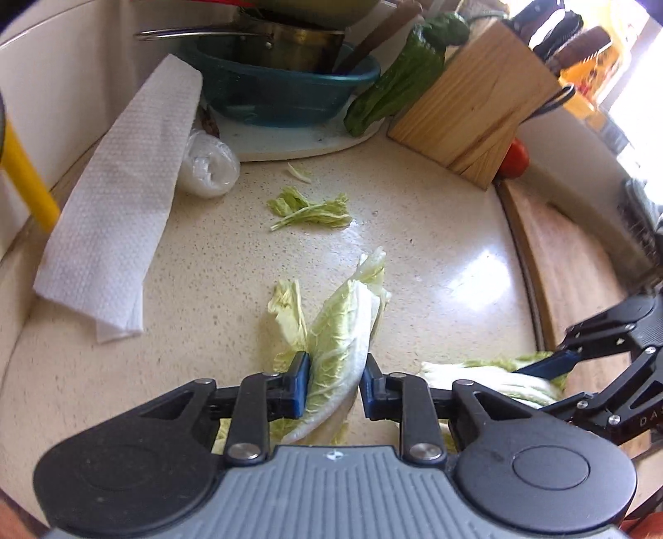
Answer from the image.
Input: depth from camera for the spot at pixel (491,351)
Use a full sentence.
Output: From the look of it, the spot at pixel (491,351) is 0.251 m from the camera.
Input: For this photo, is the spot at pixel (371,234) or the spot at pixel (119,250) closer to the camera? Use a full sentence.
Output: In the depth comparison of the spot at pixel (371,234) and the spot at pixel (119,250), the closer one is the spot at pixel (119,250).
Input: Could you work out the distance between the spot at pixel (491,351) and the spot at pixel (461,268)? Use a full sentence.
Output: The distance of the spot at pixel (491,351) from the spot at pixel (461,268) is about 0.088 m.
